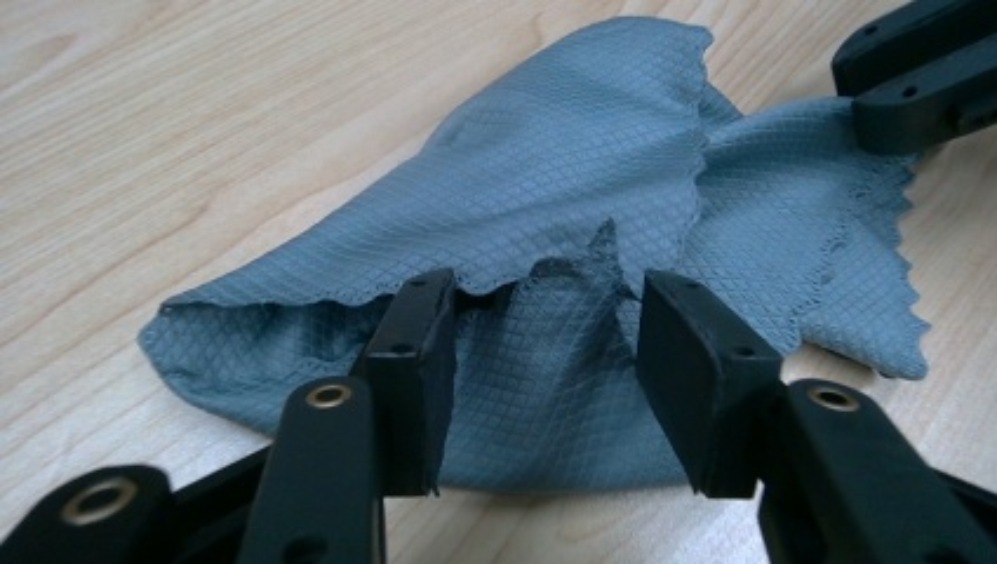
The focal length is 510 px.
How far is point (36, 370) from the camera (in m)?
0.122
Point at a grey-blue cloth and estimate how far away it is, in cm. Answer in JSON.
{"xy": [596, 175], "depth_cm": 11.2}
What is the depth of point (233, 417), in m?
0.099
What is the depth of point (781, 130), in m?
0.135
